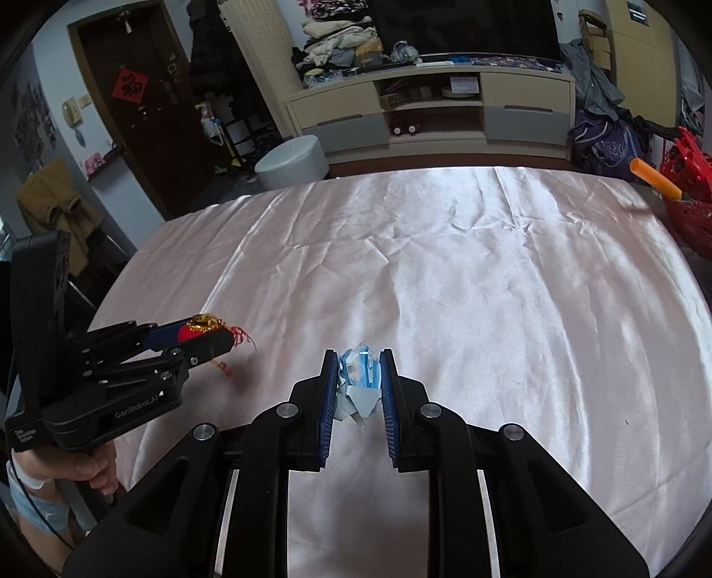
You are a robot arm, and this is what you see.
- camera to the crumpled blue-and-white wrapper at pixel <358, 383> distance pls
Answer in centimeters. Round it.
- 12 cm
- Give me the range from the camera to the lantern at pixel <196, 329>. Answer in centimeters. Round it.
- 17 cm
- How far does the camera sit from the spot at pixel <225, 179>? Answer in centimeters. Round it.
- 197 cm
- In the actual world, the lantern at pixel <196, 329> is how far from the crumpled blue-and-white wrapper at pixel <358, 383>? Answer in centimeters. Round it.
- 13 cm
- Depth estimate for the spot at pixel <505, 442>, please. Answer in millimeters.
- 63 mm
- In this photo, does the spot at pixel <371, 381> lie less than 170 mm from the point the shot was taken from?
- yes
